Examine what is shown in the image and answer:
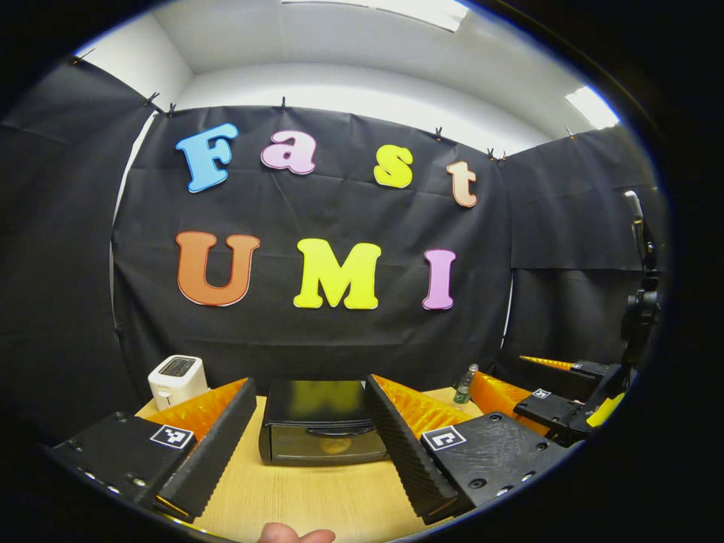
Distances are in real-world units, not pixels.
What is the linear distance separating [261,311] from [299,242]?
31.9 cm

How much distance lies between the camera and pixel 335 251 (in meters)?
0.894

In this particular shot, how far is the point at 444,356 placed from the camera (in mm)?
962

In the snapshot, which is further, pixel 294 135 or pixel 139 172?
pixel 294 135

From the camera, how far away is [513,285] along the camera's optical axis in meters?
1.045

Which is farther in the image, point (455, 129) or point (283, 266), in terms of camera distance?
point (455, 129)

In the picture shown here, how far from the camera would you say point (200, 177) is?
72.0 centimetres

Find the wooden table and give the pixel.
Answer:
[304,498]

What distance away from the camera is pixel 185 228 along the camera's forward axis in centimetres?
70.2

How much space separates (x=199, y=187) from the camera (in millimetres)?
721

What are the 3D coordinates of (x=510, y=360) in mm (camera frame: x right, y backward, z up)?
(756, -943, -474)

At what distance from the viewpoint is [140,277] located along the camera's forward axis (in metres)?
0.591

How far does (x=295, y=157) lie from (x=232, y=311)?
74.0 centimetres

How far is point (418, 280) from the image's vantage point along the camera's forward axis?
3.170 ft

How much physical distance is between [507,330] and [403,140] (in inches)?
46.02

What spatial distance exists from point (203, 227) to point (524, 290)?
4.630 ft

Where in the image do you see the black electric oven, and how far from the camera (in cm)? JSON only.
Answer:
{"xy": [319, 426], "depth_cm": 35.6}

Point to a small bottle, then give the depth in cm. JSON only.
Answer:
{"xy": [463, 385], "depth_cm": 64.8}

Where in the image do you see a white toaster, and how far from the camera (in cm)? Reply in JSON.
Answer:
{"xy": [177, 379], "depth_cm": 42.9}

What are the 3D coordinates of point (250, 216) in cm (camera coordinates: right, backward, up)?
(-41.3, -81.4, 23.9)

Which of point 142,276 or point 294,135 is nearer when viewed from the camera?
point 142,276
